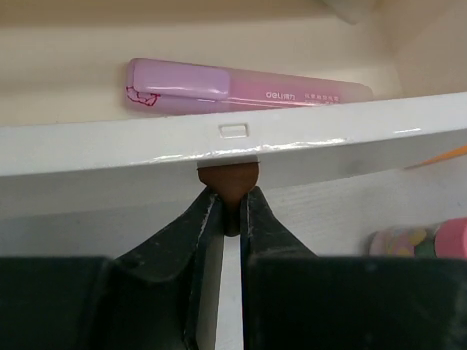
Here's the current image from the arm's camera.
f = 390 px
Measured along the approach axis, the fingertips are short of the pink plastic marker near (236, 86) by 6.0 cm.
